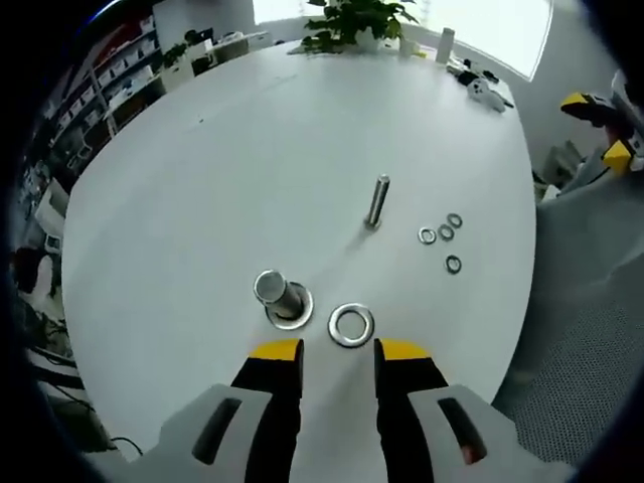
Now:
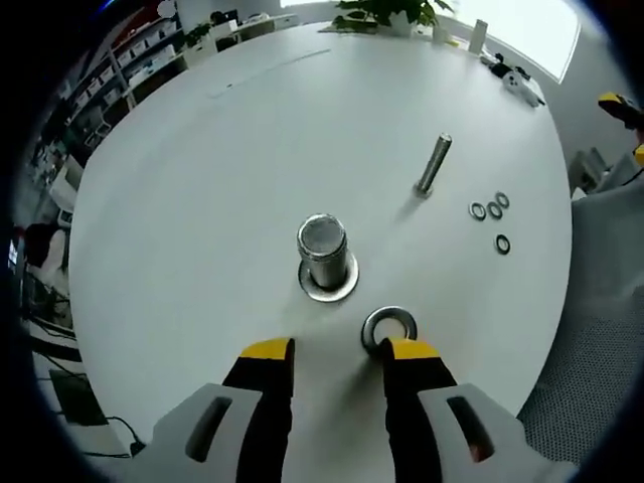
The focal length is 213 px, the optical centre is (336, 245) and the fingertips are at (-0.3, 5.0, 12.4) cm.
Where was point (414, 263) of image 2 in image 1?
[363, 290]
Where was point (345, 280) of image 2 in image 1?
[303, 310]
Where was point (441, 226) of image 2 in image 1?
[389, 255]
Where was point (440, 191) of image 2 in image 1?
[388, 222]
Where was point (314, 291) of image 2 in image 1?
[279, 321]
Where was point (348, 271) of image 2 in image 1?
[304, 303]
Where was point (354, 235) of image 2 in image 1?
[306, 271]
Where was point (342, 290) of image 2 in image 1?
[301, 319]
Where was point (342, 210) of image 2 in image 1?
[297, 247]
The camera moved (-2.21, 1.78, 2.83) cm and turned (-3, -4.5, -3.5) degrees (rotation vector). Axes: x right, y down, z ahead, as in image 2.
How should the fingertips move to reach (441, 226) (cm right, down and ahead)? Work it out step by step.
Match in image 1: (389, 255)
Lens distortion: too large to triangulate
Depth by eye ≈ 15.7 cm
Right of the camera ≈ 8.5 cm
Down from the camera ≈ -1.5 cm
Offset = (right, down, depth) - fingertips = (8.5, -1.5, 15.7) - (-0.3, 5.0, 12.4) = (8.8, -6.5, 3.3) cm
If I closed now, would that point be between the fingertips? no
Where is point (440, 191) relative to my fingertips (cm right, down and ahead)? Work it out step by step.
Match in image 1: (388, 222)
Lens distortion: too large to triangulate
Depth by eye ≈ 17.1 cm
Right of the camera ≈ 9.3 cm
Down from the camera ≈ -4.8 cm
Offset = (right, down, depth) - fingertips = (9.3, -4.8, 17.1) - (-0.3, 5.0, 12.4) = (9.6, -9.8, 4.7) cm
If I closed now, would that point be between the fingertips? no
